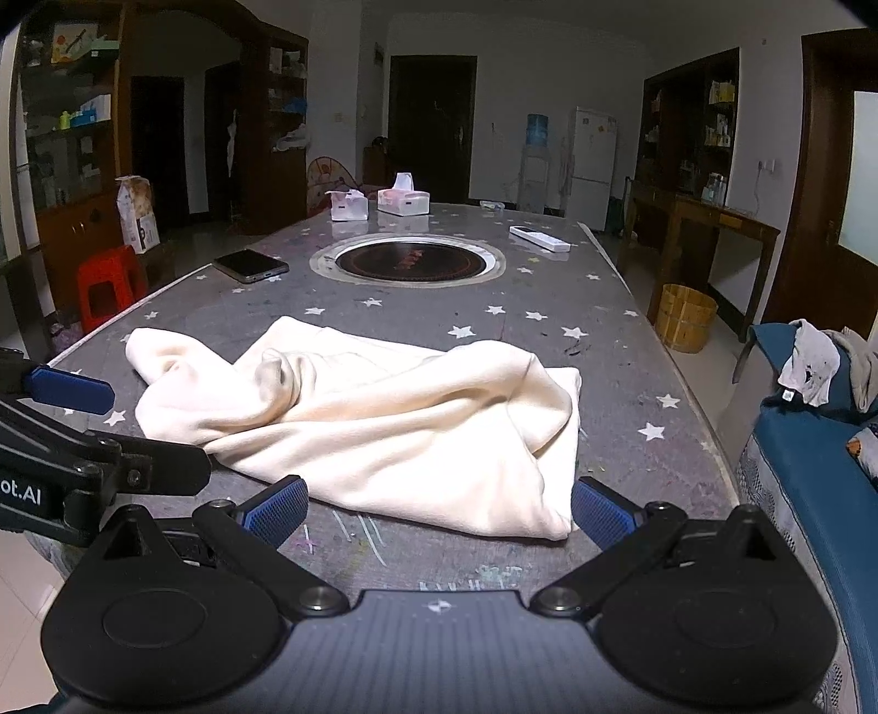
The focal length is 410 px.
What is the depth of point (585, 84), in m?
3.69
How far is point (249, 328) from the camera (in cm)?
40.7
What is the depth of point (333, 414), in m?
0.25
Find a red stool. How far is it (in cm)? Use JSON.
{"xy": [111, 281], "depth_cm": 146.8}
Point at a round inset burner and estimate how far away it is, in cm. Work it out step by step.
Position in the image: (404, 261)
Edges: (312, 258), (505, 263)
Size in the image = sqrt((505 - 312)^2 + (263 - 258)^2) = 193 px
True size ≈ 31.7 cm
Depth = focal length * true size / size in the image = 410 * 31.7 / 193 = 67.3 cm
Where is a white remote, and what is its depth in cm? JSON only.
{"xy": [547, 241], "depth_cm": 73.8}
